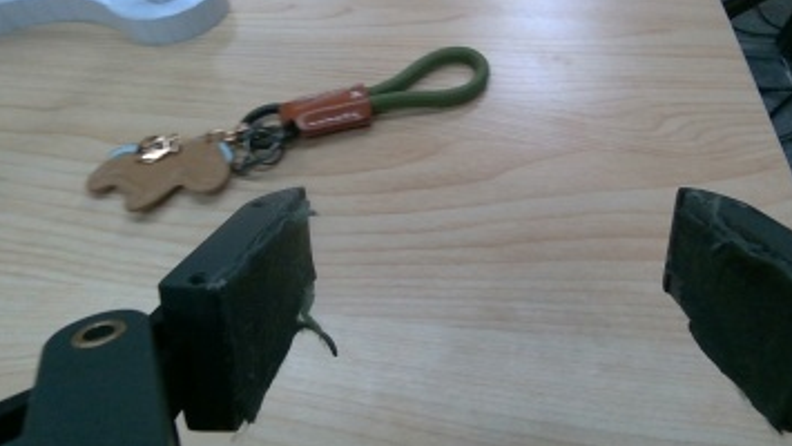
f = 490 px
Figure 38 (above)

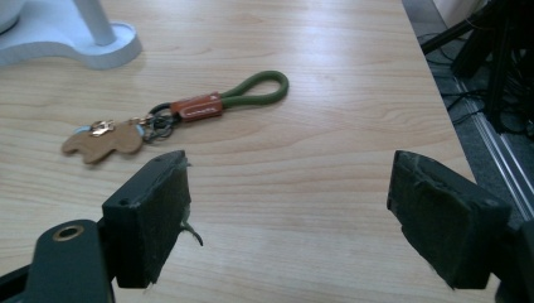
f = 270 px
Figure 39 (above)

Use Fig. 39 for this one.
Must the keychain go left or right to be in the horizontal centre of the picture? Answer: right
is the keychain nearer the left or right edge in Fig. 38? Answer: left
